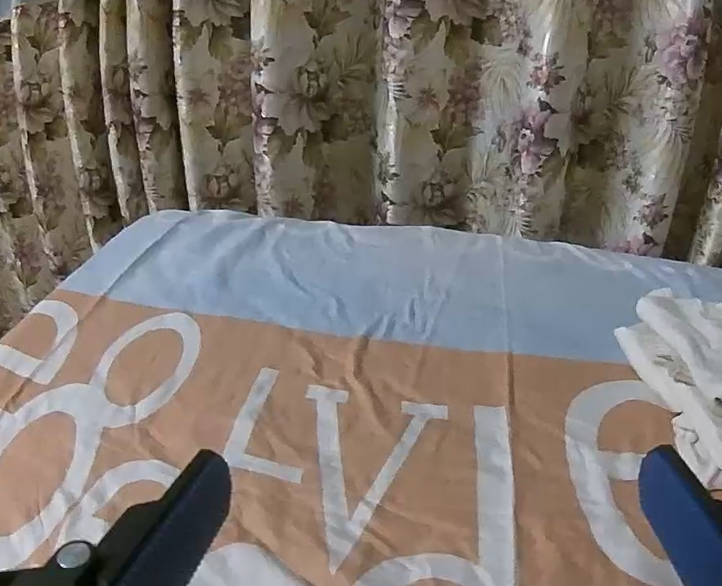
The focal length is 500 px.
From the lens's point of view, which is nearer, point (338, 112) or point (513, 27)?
point (513, 27)

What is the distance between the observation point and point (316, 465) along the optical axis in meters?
0.334

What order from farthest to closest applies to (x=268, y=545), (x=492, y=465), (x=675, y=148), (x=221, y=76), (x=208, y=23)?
(x=221, y=76), (x=208, y=23), (x=675, y=148), (x=492, y=465), (x=268, y=545)

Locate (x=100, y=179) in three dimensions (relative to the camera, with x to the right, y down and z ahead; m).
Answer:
(-0.534, -0.228, 0.900)

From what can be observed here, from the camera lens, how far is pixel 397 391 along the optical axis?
39.8 cm

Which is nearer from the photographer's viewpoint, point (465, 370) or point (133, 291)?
point (465, 370)

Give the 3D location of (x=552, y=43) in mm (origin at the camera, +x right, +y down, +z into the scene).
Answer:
(259, -357, 604)

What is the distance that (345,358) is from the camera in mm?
436

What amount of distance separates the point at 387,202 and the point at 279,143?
0.698ft

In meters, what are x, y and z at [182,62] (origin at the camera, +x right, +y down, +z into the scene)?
(-0.317, -0.391, 0.757)

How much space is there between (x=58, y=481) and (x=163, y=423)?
0.101 m

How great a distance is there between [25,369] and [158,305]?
163mm

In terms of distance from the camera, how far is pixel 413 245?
612 millimetres

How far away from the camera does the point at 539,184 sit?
28.23 inches

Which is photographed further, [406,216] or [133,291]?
[406,216]

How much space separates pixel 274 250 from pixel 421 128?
34.4 cm

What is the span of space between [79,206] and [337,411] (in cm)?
91.1

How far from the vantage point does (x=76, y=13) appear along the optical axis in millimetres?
720

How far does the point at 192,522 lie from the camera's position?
0.092m

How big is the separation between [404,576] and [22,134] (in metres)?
1.083

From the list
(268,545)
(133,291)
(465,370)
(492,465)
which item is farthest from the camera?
(133,291)

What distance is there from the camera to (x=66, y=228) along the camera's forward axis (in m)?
0.991

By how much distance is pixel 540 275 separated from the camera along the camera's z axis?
1.790 ft
